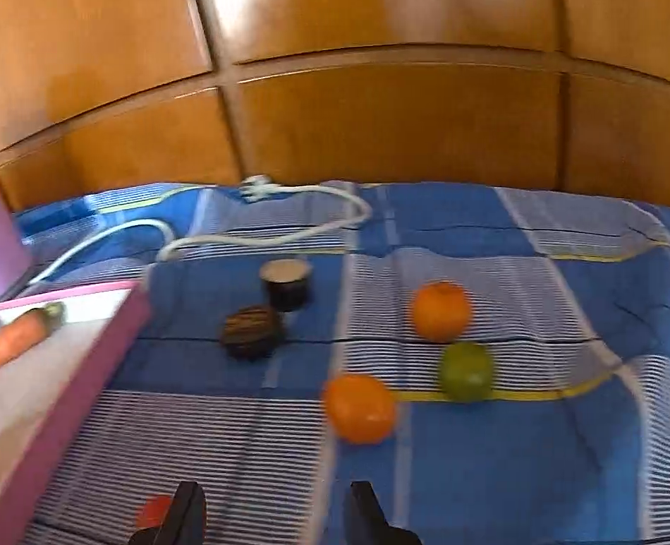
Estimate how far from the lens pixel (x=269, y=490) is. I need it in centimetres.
~18.3 centimetres
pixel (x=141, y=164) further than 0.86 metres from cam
no
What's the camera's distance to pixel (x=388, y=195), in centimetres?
~46.2 centimetres
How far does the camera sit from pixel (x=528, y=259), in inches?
~13.7 inches
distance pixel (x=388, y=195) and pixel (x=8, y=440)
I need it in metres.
~0.415 metres
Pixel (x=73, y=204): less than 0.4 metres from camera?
no
